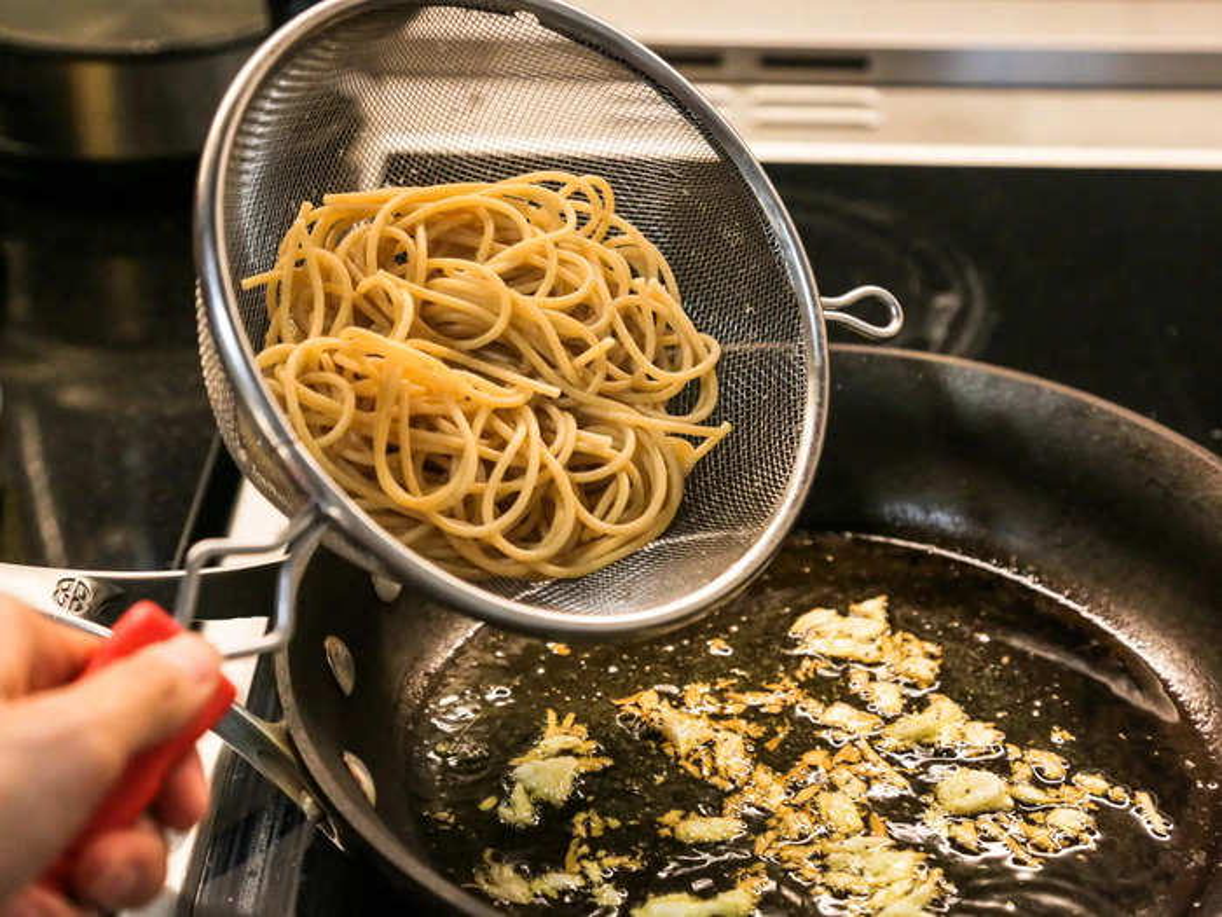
**Question:** From this vantage point, how far off is the sauteed garlic piece at x=549, y=771, in centimeters? Use a full sentence.
**Answer:** The sauteed garlic piece at x=549, y=771 is at a depth of 59 cm.

**Question:** Can you see whether the cast iron skillet or the spot at pixel x=332, y=289 is farther from the camera? Use a full sentence.
**Answer:** Measured from the camera, the farther of the cast iron skillet and the spot at pixel x=332, y=289 is the cast iron skillet.

**Question:** What is the distance between the cast iron skillet at x=870, y=479 and the sauteed garlic piece at x=549, y=771, measured point to point, in centimeters? Use a full sentence.
**Answer:** The segment joining the cast iron skillet at x=870, y=479 and the sauteed garlic piece at x=549, y=771 has a length of 17 cm.

**Question:** What is the distance between the camera and the cooked spaghetti, in centimeters? Use a full sentence.
**Answer:** In this image, the depth of the cooked spaghetti is roughly 59 cm.

**Question:** Determine whether the spot at pixel x=613, y=732 is positioned at a distance of less than 30 cm from the camera. Yes or no?
**Answer:** no

